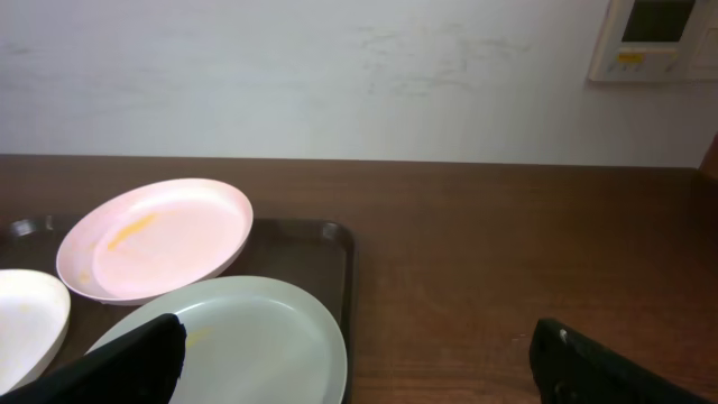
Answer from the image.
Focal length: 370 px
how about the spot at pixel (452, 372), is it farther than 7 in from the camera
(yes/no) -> Yes
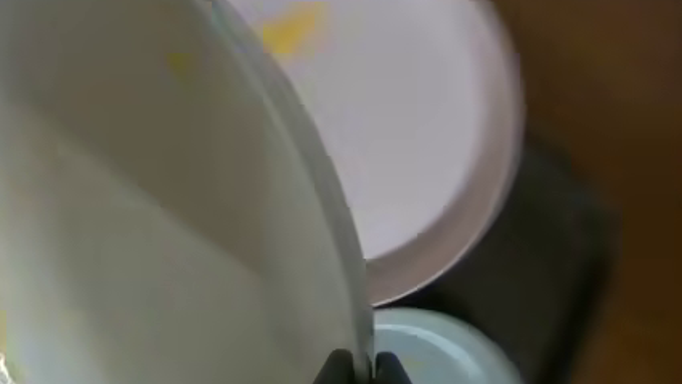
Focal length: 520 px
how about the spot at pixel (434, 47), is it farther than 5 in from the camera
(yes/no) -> Yes
